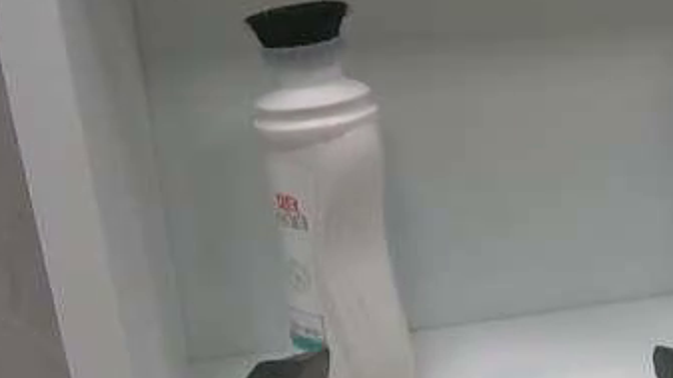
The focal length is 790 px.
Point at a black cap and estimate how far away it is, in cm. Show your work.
Position in the image: (304, 25)
Edges: (254, 32), (344, 17)
Span in the image = sqrt((344 - 254)**2 + (32 - 17)**2) = 91 px
Physical span ~ 2.8 cm
Depth = focal length * physical span / span in the image = 790 * 2.8 / 91 = 24.3 cm
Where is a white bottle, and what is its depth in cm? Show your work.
Position in the image: (318, 125)
Edges: (279, 227), (382, 212)
Span in the image = sqrt((382 - 279)**2 + (227 - 212)**2) = 104 px
Physical span ~ 3.3 cm
Depth = focal length * physical span / span in the image = 790 * 3.3 / 104 = 25.1 cm
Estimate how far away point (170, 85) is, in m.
0.302
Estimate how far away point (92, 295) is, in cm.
22.6
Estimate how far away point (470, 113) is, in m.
0.333
